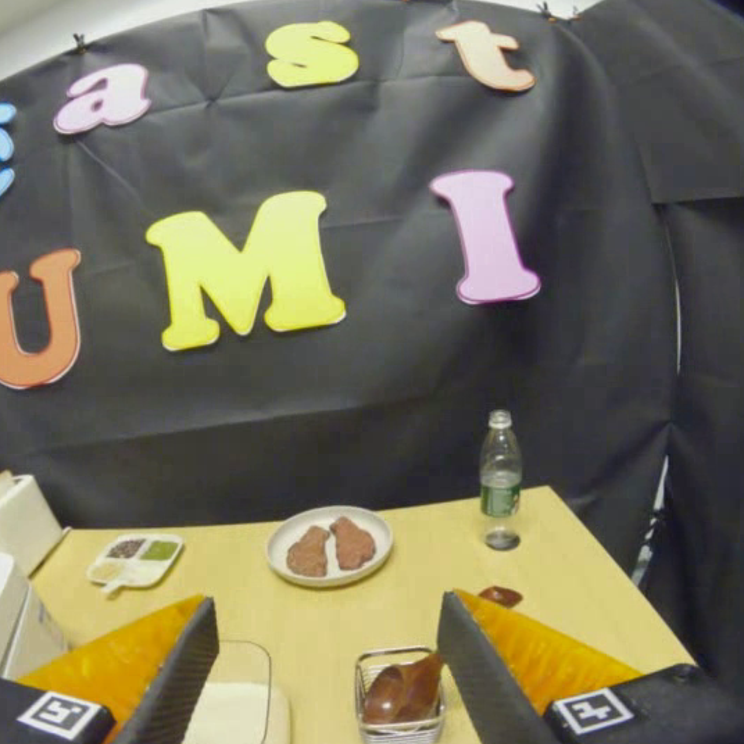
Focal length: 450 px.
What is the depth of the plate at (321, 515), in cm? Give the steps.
Actual size ≈ 19.7 cm
Edges: (267, 546), (392, 546)
Size in the image = 392 - 267 = 125 px
Depth = focal length × actual size / size in the image = 450 × 19.7 / 125 = 70.9 cm
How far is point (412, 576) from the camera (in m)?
0.583
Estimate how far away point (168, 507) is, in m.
0.880
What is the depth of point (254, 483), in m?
0.866
